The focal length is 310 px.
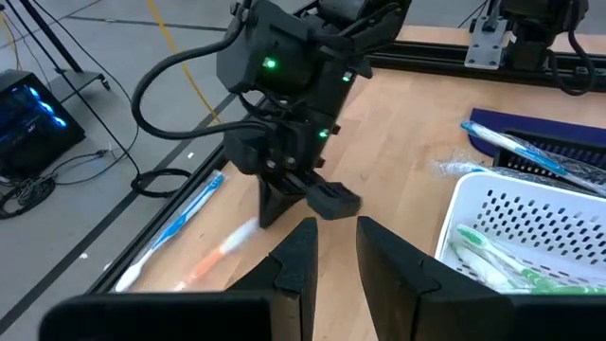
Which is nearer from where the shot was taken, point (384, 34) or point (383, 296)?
point (383, 296)

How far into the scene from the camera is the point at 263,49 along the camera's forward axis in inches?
9.00

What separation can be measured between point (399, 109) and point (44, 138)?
7.440ft

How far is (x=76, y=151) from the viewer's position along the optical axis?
197.6 centimetres

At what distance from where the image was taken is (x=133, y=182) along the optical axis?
146.9 cm

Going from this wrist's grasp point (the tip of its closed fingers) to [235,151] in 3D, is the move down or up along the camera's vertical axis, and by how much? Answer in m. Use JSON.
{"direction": "up", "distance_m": 0.039}

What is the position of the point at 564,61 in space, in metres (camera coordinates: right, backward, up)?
(0.400, -0.467, 0.173)

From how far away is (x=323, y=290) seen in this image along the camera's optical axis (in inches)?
12.20

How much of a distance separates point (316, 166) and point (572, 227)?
0.24 m

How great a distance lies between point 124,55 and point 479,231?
3392 mm

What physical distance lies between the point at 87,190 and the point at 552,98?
2039mm

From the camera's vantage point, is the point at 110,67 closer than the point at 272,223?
No

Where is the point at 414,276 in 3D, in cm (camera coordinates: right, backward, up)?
(2.3, -6.5, -2.2)

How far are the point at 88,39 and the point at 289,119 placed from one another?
13.274ft

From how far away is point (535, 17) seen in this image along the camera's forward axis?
0.42 meters

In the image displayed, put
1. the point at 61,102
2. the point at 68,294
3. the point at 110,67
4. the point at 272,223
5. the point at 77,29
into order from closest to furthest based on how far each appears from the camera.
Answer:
1. the point at 272,223
2. the point at 68,294
3. the point at 61,102
4. the point at 110,67
5. the point at 77,29

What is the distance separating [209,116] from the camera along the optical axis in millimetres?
2012

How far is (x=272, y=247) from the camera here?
35.0 centimetres

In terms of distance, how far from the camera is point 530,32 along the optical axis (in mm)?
442

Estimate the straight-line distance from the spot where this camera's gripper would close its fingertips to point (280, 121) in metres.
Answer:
0.19

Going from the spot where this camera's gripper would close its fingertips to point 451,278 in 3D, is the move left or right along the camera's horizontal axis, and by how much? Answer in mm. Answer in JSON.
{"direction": "right", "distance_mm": 20}

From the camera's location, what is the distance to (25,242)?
1.52 metres

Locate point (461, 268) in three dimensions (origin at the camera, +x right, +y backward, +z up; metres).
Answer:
(0.154, -0.300, -0.094)

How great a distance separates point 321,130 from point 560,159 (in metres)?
0.25

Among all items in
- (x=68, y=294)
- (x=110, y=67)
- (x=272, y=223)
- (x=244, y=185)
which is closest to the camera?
(x=272, y=223)

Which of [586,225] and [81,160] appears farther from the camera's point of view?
[81,160]

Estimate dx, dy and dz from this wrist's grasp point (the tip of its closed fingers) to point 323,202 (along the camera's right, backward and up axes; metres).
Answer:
(0.006, -0.162, -0.006)
